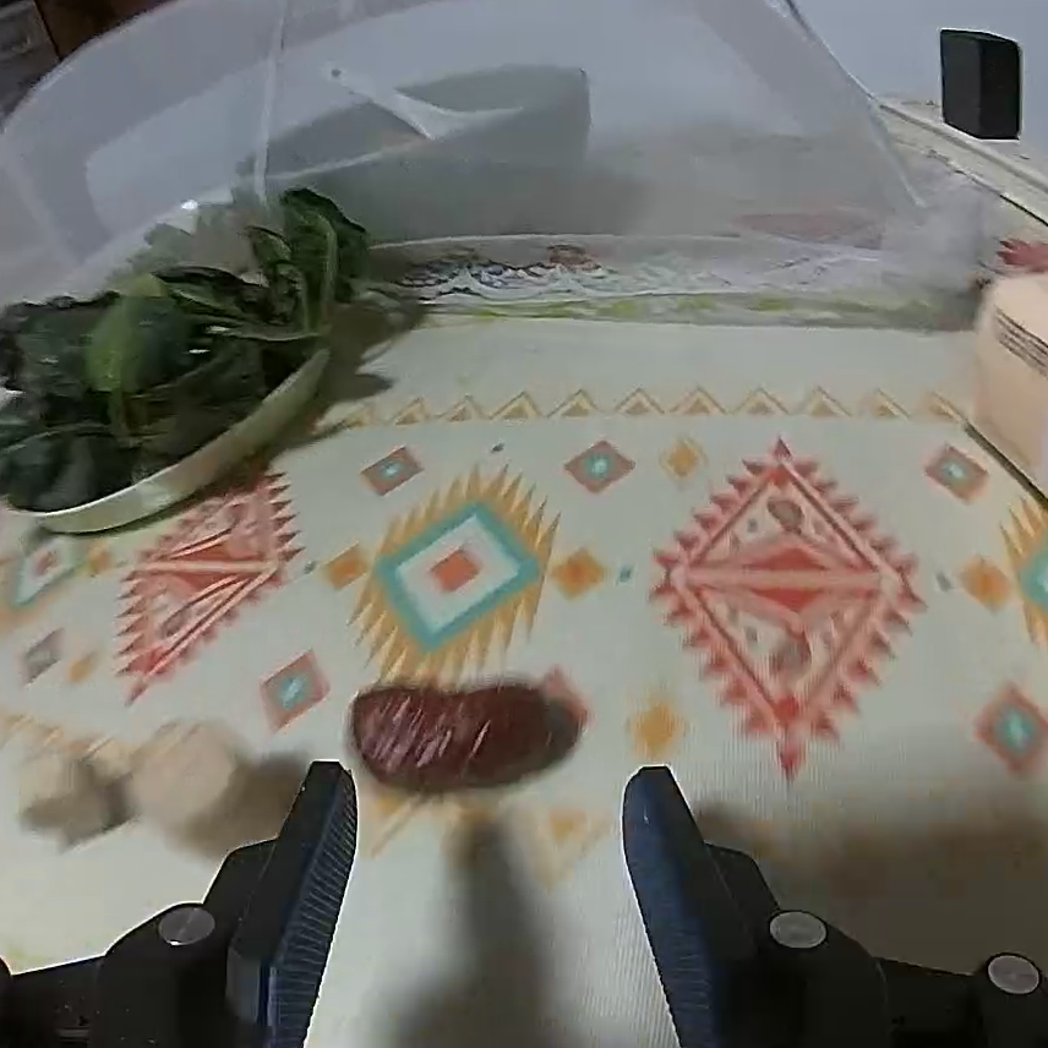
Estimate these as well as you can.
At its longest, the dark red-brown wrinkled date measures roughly 2 inches.
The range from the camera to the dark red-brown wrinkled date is 6 inches.
